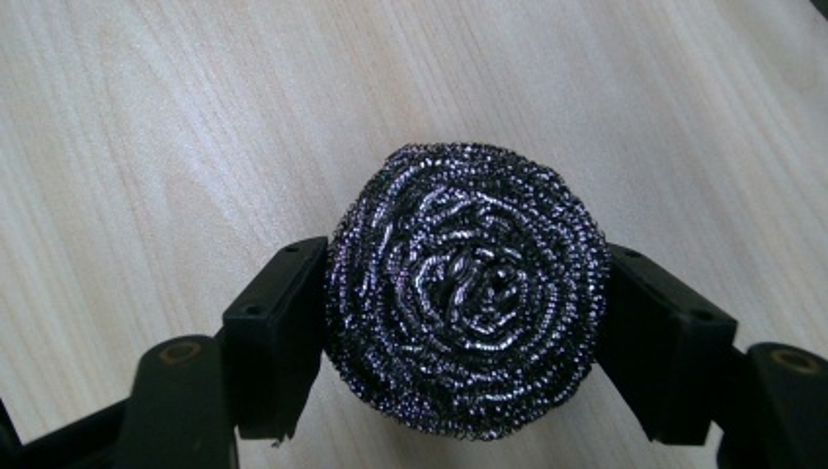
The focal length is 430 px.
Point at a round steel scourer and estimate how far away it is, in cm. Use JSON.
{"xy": [469, 253], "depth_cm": 7.6}
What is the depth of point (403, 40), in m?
0.114
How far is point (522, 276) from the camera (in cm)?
7.6
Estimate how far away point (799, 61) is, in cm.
11.2
